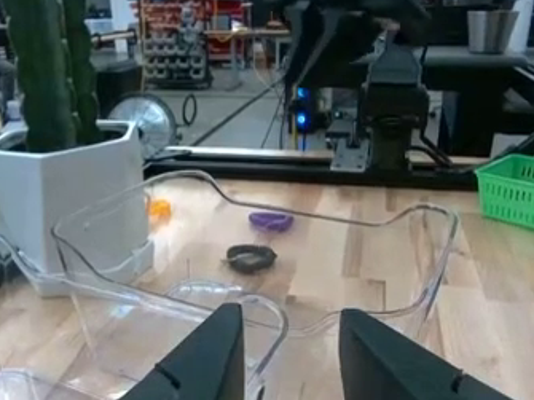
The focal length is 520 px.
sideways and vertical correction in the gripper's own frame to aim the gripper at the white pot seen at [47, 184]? left 0.183 metres, then down 0.048 metres
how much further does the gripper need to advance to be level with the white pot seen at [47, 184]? 0.324 metres
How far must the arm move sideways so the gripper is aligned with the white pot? left 0.183 metres
